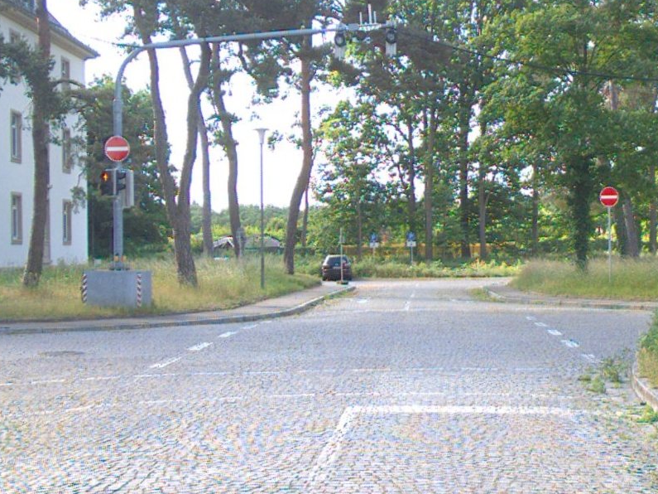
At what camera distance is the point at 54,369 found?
19575 millimetres

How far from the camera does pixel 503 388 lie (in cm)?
1496

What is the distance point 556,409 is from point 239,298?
27666mm

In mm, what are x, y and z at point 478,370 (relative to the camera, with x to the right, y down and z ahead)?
(1941, 1518, 17213)

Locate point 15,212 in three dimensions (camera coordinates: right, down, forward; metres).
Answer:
(-14.21, -1.49, 62.40)

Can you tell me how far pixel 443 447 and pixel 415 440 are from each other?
418 millimetres

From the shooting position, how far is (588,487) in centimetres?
871

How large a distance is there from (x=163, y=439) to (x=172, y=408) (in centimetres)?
251

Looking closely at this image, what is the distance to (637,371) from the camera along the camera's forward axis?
1566cm

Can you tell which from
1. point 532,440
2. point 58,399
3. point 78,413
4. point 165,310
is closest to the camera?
point 532,440

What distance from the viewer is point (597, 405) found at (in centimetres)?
1356

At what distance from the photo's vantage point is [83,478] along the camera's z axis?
31.9 ft

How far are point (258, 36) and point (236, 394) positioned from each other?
23361 mm

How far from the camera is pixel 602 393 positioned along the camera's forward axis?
48.4ft

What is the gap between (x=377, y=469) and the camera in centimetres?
941

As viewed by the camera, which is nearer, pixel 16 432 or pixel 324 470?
pixel 324 470

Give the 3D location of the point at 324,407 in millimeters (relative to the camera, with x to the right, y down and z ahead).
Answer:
(-36, 1533, 13486)

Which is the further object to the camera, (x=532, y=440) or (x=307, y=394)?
(x=307, y=394)

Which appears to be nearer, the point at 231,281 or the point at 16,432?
the point at 16,432

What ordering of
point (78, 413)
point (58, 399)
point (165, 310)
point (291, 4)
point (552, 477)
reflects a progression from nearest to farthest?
point (552, 477) < point (78, 413) < point (58, 399) < point (165, 310) < point (291, 4)

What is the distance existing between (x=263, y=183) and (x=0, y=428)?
32985mm

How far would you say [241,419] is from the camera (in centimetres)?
1258

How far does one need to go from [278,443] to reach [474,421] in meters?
2.10
